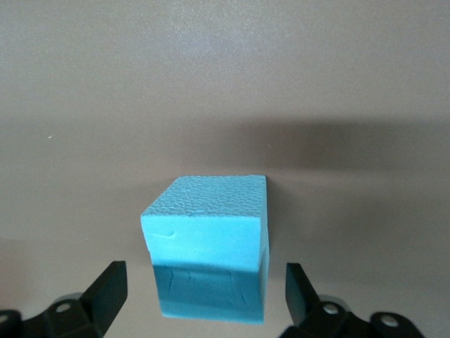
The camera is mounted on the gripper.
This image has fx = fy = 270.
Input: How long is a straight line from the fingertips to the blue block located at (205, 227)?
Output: 4.2 centimetres.
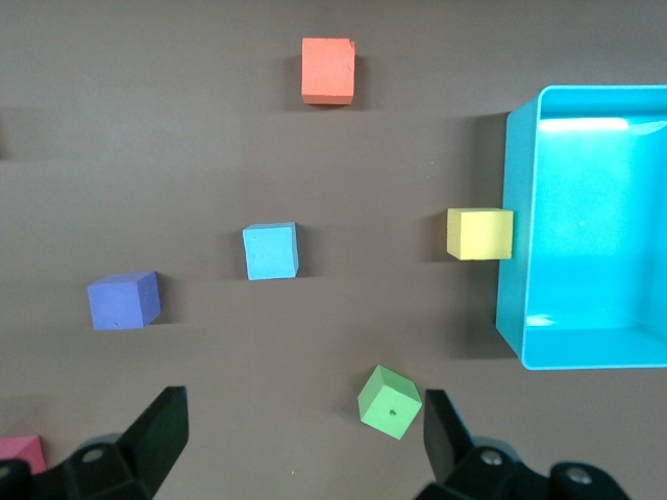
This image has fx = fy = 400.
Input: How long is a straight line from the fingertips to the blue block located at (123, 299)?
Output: 42.0 centimetres.
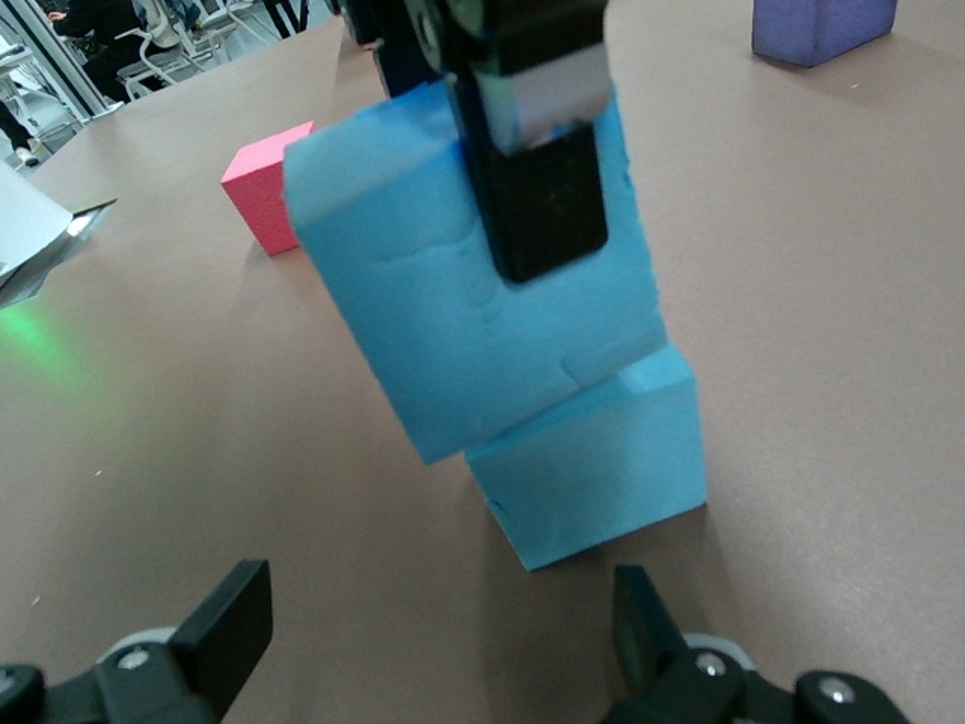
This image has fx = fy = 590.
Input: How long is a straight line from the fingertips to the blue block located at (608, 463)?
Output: 5.5 centimetres.
